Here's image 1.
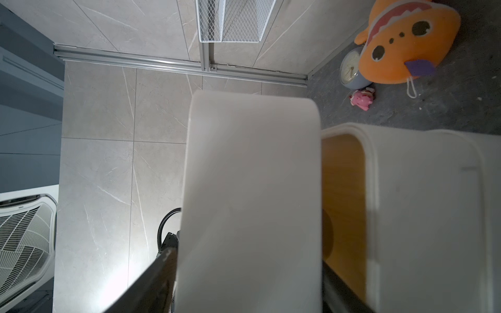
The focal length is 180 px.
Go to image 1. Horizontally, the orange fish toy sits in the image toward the right.
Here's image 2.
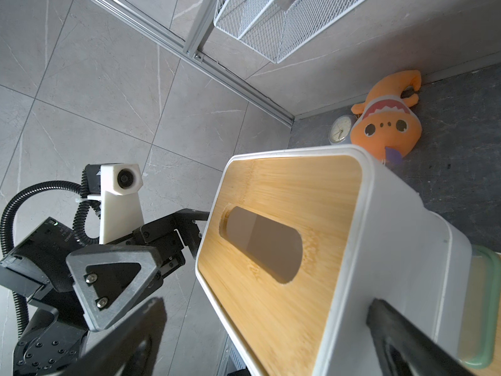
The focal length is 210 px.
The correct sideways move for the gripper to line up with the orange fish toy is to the right.
